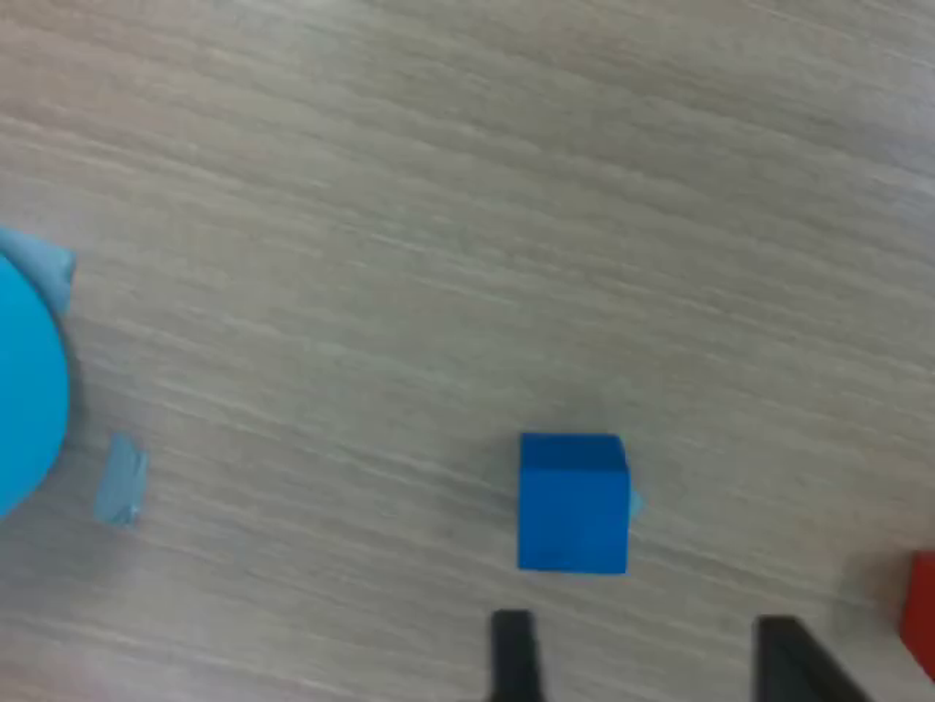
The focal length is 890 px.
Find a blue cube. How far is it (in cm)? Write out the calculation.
Position in the image: (573, 474)
Opposite edges: (573, 572), (576, 434)
Size in the image = √((576 − 573)² + (572 − 434)²) = 138 px
Actual size ≈ 3.4 cm
Depth = focal length × actual size / size in the image = 890 × 3.4 / 138 = 21.9 cm
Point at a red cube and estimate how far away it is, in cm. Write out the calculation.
Position in the image: (916, 629)
Opposite edges: (917, 552), (917, 661)
Size in the image = 661 − 552 = 109 px
Actual size ≈ 2.7 cm
Depth = focal length × actual size / size in the image = 890 × 2.7 / 109 = 22.0 cm
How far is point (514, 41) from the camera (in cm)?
20.1
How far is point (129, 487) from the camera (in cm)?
23.7
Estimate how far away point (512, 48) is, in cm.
20.2
